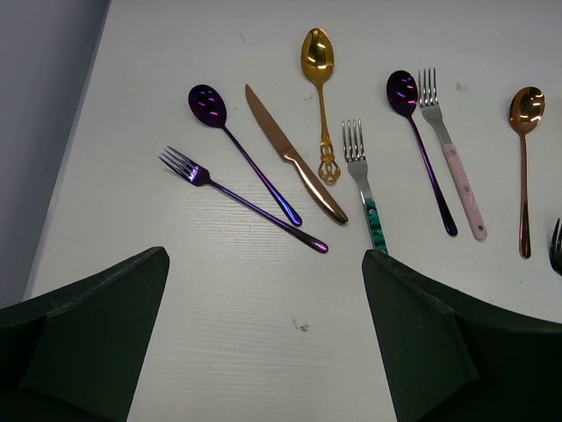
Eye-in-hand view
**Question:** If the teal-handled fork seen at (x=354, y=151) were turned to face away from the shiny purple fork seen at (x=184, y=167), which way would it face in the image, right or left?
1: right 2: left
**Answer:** 1: right

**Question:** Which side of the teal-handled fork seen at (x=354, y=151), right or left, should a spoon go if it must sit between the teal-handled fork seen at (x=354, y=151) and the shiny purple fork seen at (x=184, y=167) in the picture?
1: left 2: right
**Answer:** 1: left

